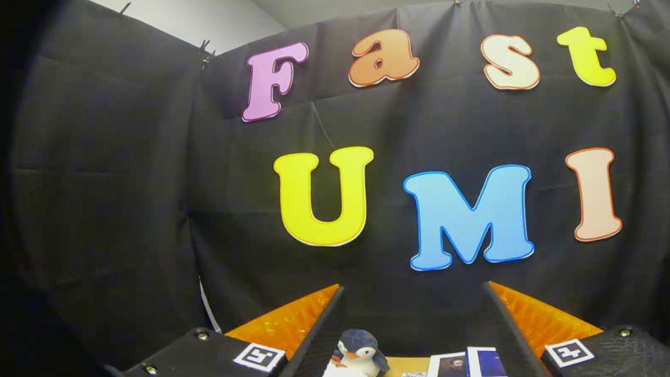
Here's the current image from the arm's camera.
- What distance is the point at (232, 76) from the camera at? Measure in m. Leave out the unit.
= 1.155
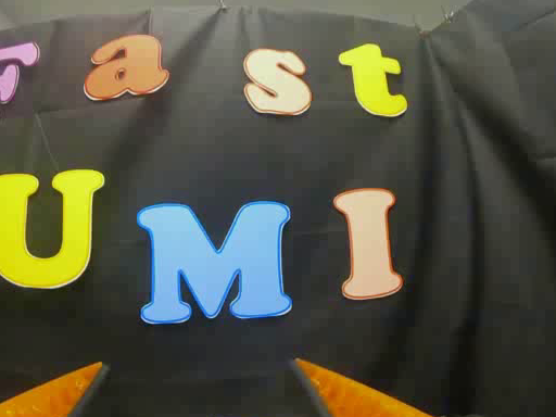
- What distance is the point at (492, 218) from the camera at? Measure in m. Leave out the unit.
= 0.877
